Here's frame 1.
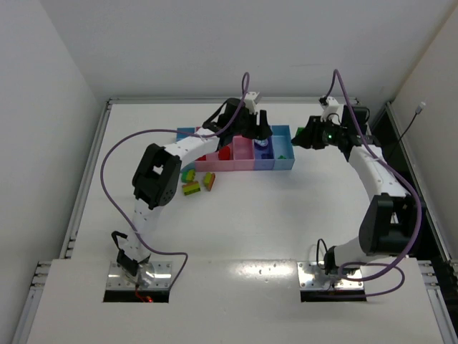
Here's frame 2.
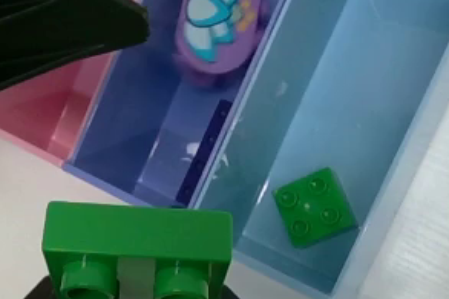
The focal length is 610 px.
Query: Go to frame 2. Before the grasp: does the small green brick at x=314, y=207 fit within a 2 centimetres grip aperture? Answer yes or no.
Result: No
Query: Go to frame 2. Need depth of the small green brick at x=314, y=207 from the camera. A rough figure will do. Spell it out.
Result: Thirty centimetres
